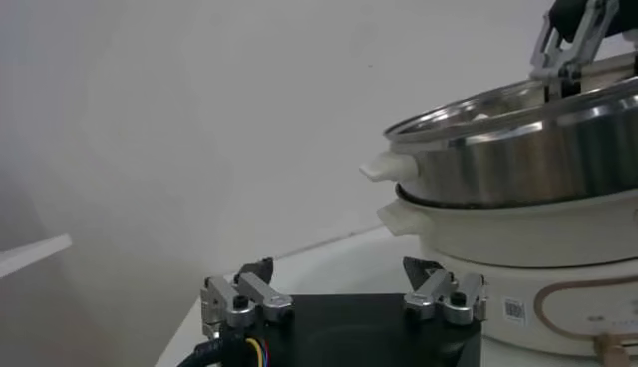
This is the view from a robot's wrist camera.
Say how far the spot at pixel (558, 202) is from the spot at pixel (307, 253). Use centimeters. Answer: 51.2
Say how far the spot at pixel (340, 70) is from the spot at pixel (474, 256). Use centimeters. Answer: 46.6
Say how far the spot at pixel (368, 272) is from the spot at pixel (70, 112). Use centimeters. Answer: 64.8
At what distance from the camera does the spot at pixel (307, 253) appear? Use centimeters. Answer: 68.9
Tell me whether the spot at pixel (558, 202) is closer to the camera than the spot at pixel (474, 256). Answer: Yes.
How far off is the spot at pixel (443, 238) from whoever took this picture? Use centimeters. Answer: 31.8
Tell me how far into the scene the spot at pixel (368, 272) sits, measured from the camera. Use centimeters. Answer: 53.3
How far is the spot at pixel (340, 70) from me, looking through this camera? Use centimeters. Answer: 64.6
